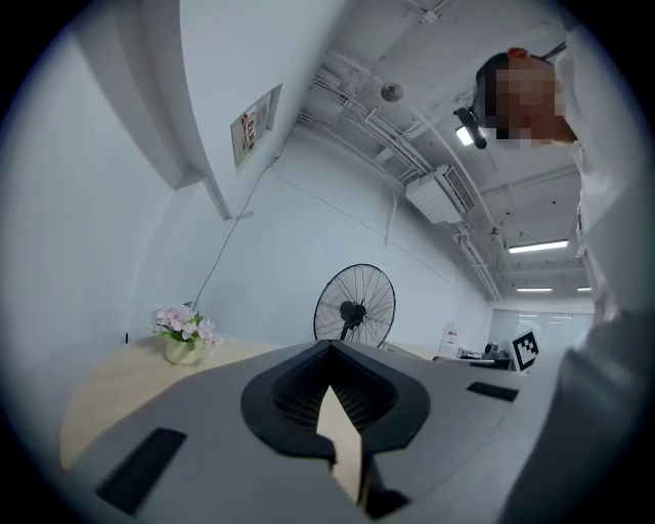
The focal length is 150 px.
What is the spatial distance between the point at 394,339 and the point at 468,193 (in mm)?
2296

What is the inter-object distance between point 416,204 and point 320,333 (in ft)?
7.215

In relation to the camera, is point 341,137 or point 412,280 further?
point 412,280

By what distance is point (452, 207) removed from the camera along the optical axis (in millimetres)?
1780

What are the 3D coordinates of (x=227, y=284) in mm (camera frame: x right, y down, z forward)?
(-922, 203, 1224)

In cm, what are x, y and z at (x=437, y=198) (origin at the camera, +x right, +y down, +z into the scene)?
(147.1, -87.6, 178.2)

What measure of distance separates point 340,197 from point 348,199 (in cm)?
11.4

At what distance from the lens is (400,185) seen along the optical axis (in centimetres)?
206.6

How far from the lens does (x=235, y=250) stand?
1269 mm

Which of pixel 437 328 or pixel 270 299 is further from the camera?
pixel 437 328

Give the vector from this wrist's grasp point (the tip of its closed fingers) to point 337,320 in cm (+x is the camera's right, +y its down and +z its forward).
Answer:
(4.3, 39.9, 101.5)

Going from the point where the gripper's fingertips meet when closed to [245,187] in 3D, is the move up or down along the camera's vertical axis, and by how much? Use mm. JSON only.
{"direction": "up", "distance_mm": 681}

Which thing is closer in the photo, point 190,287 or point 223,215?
point 190,287

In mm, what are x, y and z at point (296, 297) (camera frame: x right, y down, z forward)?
(-340, 357, 1484)

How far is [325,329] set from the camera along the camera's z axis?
1078mm

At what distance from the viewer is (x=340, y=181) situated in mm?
1775

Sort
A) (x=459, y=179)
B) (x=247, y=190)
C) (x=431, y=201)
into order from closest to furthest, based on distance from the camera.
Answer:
(x=247, y=190), (x=459, y=179), (x=431, y=201)

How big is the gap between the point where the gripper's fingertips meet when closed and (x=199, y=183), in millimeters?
935

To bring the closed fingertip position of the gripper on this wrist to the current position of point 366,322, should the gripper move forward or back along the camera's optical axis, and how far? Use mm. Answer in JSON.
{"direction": "forward", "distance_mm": 1026}

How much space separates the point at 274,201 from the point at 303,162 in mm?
612

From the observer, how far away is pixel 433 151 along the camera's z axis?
5.414ft

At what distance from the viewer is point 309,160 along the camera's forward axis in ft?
5.308

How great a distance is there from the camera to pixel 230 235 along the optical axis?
1254 mm

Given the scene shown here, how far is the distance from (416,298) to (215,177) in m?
2.719

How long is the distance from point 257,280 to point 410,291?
2097mm

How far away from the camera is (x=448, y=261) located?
2704 mm

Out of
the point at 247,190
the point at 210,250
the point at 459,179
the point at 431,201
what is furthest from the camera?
the point at 431,201
